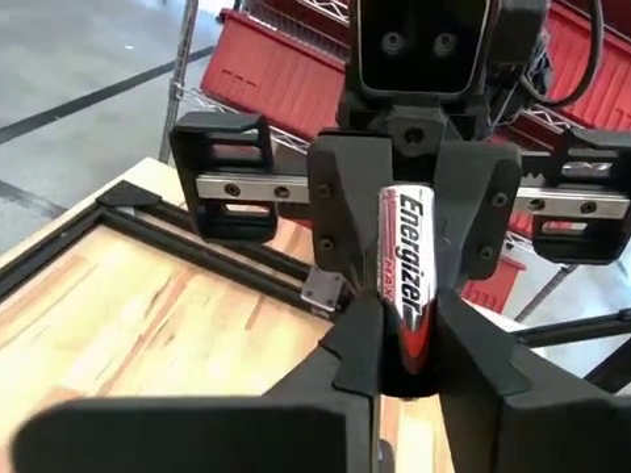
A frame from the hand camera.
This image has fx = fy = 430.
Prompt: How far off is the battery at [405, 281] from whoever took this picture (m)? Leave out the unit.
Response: 0.096

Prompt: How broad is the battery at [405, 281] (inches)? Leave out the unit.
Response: 0.5

